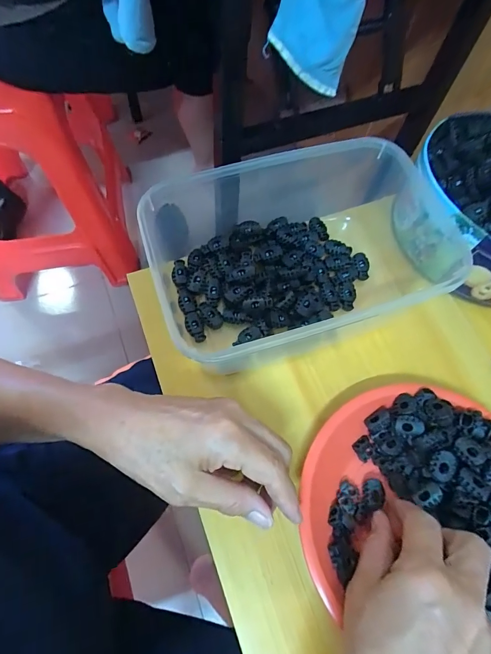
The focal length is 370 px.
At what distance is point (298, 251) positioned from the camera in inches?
14.58

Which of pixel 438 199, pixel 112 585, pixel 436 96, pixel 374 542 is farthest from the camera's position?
pixel 436 96

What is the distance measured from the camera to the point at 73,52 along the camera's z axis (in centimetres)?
51.0

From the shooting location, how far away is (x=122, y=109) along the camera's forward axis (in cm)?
111.0

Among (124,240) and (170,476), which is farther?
(124,240)

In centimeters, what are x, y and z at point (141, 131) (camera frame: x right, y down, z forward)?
(-32.5, -60.8, 115.8)

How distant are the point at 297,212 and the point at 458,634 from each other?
13.47 inches

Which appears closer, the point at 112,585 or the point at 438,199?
the point at 438,199

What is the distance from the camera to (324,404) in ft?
1.10

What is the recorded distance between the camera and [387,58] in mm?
521

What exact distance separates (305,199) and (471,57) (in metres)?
0.40

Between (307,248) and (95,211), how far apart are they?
583 mm

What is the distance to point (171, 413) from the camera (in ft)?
0.79

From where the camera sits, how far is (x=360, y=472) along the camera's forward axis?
31.0 cm

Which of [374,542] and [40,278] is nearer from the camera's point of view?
[374,542]

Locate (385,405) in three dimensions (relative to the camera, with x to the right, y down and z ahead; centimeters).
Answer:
(11.8, 6.6, 31.4)

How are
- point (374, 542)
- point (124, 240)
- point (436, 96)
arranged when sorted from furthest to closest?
1. point (124, 240)
2. point (436, 96)
3. point (374, 542)

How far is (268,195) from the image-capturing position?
35.6 cm

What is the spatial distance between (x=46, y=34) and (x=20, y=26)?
3.2 centimetres

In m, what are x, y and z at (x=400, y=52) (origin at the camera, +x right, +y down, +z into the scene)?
(0.215, -0.383, 0.519)

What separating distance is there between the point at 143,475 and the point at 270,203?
0.27 metres

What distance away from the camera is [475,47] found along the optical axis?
51.4 cm

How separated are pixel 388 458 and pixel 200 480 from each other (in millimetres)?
163
